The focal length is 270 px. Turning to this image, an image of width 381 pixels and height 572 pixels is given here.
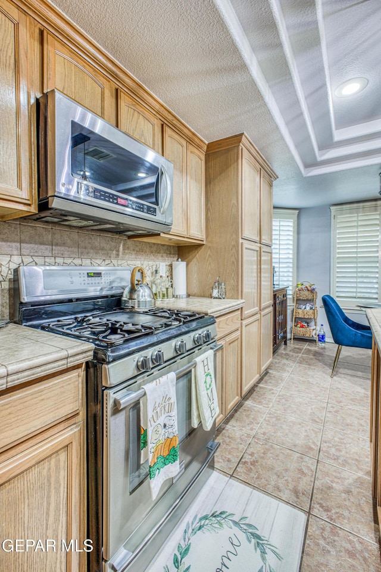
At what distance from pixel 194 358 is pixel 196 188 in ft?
4.98

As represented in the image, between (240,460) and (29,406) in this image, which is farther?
(240,460)

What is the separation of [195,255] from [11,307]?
1.56m

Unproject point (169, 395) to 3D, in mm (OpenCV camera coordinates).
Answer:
(-91, 468, 1173)

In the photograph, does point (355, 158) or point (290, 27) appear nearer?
point (290, 27)

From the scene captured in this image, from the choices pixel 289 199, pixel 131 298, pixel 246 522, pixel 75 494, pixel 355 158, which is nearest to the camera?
pixel 75 494

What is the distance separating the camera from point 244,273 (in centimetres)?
239

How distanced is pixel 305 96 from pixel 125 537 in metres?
2.80

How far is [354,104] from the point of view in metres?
2.23

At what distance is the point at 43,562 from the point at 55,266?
116 cm

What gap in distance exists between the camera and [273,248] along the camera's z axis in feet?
16.0

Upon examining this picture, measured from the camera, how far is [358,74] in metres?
1.89

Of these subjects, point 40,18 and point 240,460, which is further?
point 240,460

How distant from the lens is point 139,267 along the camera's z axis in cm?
184

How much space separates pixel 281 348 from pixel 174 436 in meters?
3.36

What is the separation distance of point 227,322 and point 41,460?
4.60 ft

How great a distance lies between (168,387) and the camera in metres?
1.17

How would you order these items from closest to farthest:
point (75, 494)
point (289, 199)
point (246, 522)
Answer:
point (75, 494)
point (246, 522)
point (289, 199)

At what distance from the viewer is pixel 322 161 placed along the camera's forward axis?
3047 millimetres

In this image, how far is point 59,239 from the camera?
1.56 metres

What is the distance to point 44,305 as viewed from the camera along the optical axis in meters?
1.39

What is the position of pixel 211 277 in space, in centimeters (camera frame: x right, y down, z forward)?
(18, -8, 245)

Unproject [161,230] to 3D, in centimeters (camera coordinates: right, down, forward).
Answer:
(-19, -37, 183)
